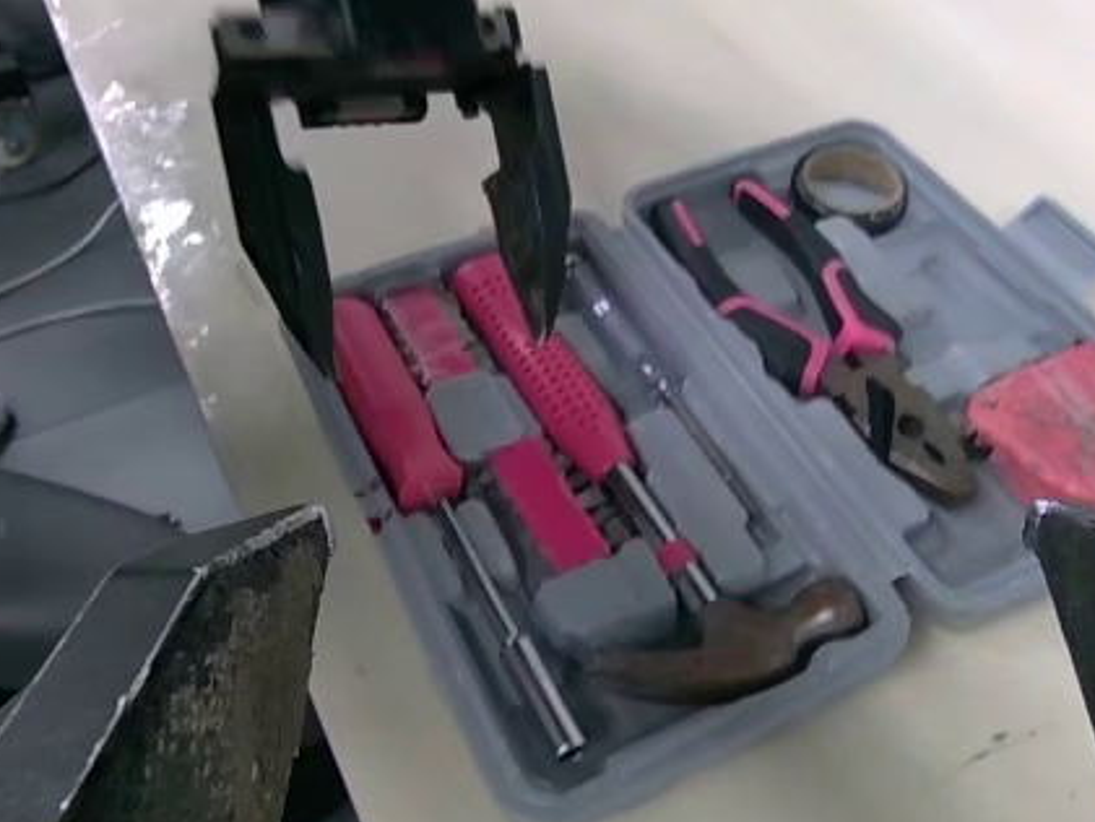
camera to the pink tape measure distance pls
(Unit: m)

0.308m.

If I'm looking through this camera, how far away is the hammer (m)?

0.265m.

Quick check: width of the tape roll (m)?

0.043m.

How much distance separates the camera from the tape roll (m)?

0.382m.

